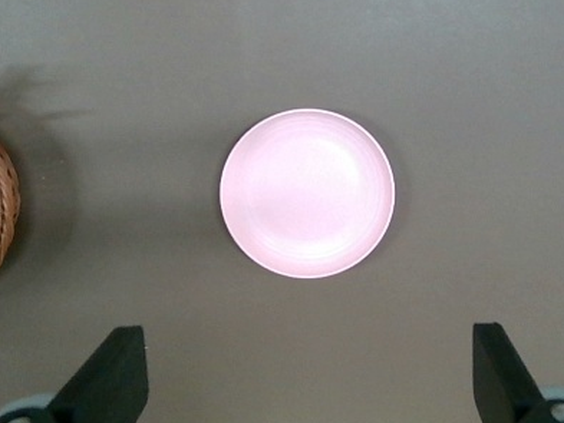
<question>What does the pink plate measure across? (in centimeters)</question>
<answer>19.5</answer>
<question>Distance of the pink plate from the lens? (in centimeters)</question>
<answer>64.0</answer>
